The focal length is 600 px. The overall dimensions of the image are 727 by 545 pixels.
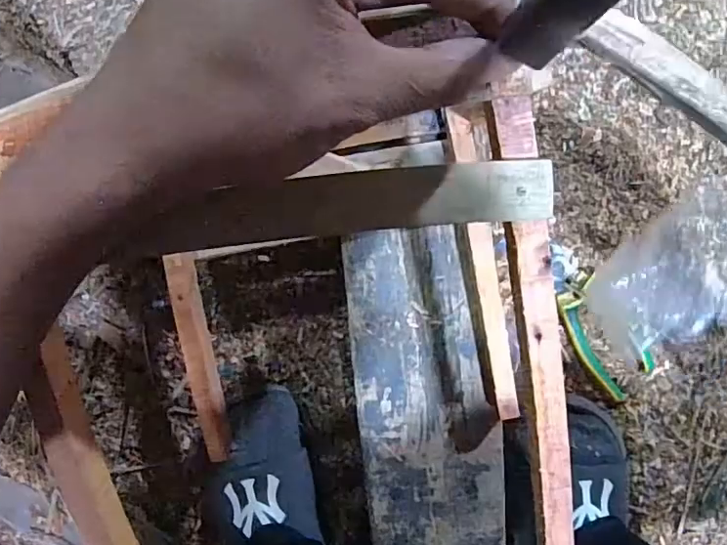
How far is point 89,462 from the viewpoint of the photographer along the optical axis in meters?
0.241

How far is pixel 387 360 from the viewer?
455 mm

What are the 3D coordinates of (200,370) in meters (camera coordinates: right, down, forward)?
(-0.119, 0.069, 0.424)

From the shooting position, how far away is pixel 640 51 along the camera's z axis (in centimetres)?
14.4

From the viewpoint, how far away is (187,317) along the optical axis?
1.391 feet

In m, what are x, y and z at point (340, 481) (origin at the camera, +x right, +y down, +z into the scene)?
(-0.023, 0.193, 0.534)

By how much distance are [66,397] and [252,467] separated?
288 millimetres

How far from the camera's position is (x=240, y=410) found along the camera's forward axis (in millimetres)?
532

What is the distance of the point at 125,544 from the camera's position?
251mm

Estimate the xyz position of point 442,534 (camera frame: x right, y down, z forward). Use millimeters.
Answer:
(64, 217, 463)

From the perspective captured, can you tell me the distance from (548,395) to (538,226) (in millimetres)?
70

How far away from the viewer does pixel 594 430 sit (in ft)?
1.602

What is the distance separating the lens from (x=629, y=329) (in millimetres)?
493

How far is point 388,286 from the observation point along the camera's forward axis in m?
0.453

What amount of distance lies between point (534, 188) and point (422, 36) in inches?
2.60

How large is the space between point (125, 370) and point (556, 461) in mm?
429
